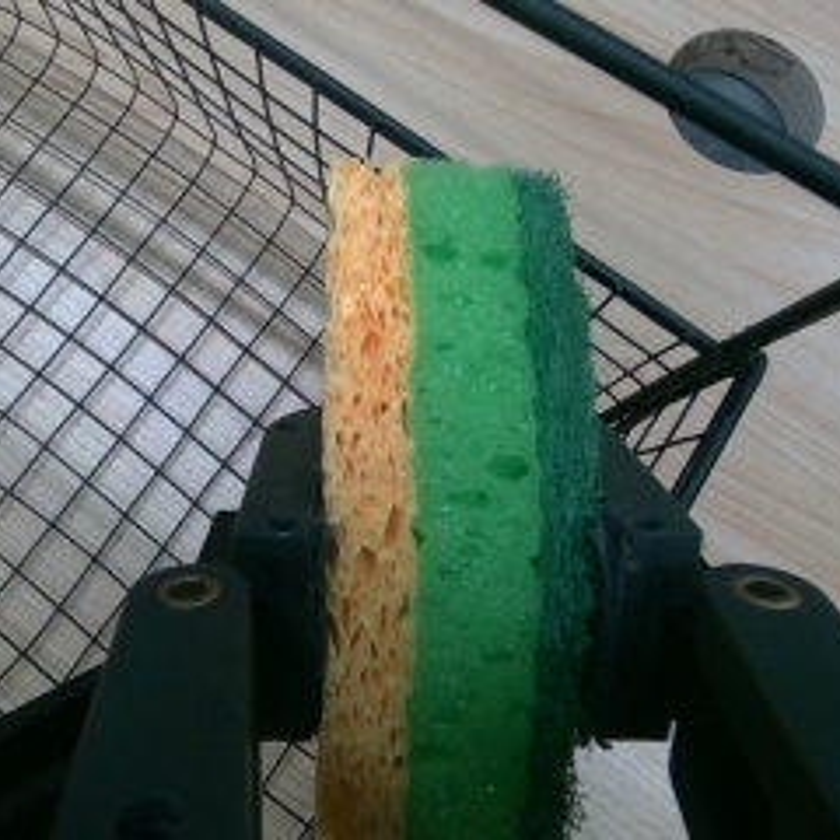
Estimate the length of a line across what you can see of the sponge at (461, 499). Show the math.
Real span ≈ 2.7 cm
Edges: (328, 497), (598, 503)
Span in the image = √((598 − 328)² + (503 − 497)²) = 270 px
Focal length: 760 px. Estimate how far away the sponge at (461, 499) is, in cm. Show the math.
Depth = focal length × real span / span in the image = 760 × 2.7 / 270 = 7.6 cm
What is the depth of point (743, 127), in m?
0.08
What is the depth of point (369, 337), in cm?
7.8
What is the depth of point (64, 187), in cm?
20.1
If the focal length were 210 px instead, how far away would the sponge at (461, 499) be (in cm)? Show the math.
Depth = focal length × real span / span in the image = 210 × 2.7 / 270 = 2.1 cm
